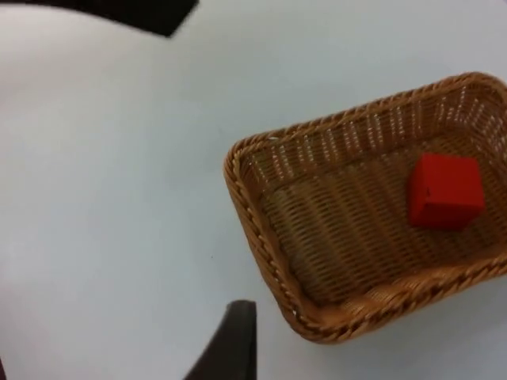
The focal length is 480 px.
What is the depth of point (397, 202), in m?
0.460
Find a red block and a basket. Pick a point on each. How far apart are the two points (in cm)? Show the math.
Red block: at (446, 194), depth ≈ 40.4 cm
Basket: at (318, 186), depth ≈ 46.6 cm
Difference in the image plane ≈ 9.8 cm
Depth difference = 46.6 - 40.4 = 6.2 cm
Total distance = sqrt(difference in the image plane^2 + depth difference^2) = sqrt(9.8^2 + 6.2^2) = 11.6 cm
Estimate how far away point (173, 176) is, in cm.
48.3
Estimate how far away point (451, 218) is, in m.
0.422
